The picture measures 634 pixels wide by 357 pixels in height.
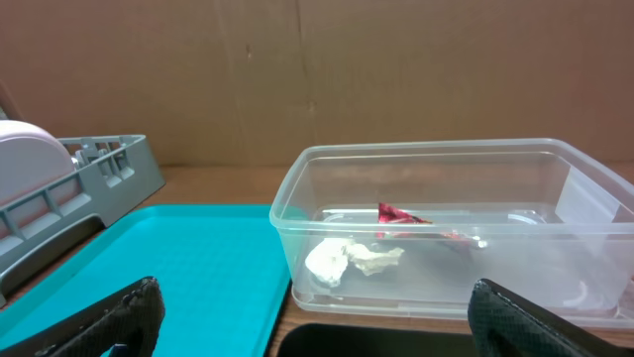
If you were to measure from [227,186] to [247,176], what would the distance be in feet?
0.163

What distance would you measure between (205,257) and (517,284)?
0.346 meters

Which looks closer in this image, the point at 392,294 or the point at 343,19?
the point at 392,294

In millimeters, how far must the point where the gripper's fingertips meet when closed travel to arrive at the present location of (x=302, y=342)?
190

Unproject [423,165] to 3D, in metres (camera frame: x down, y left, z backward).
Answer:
(-0.016, -0.142, -0.417)

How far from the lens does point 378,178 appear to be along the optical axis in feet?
1.436

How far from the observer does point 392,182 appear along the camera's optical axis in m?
0.438

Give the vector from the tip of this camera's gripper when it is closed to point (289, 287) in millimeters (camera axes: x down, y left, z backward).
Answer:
(84, 27, -254)

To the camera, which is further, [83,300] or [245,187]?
[245,187]

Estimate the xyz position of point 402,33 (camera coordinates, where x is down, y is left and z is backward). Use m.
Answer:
(-0.230, -0.141, -0.511)

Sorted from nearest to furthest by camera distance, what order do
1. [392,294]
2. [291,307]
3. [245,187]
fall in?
[392,294] → [291,307] → [245,187]

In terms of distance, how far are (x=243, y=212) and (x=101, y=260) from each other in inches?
7.81

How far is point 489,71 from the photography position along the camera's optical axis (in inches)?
20.12

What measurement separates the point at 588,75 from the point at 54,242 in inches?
32.09

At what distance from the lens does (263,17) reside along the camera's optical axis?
54.3 cm

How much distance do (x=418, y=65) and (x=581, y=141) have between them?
30.0 centimetres

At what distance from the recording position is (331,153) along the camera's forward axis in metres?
0.429

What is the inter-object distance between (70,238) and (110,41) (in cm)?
39.4

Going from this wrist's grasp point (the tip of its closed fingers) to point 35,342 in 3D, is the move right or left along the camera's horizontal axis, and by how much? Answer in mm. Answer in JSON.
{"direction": "left", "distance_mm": 51}

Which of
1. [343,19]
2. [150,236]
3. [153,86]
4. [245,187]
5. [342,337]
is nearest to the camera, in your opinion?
[342,337]

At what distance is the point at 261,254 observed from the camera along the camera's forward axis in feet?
1.333

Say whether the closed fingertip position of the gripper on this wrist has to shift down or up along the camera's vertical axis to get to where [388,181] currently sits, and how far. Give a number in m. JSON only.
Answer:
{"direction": "up", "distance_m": 0.028}

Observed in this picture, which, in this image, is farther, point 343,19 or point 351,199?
point 343,19

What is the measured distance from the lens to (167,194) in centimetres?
60.3

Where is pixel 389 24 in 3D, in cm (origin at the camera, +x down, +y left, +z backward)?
(-24.3, -12.0, -50.9)

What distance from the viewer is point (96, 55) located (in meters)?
0.644

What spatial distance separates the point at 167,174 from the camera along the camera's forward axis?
27.43 inches
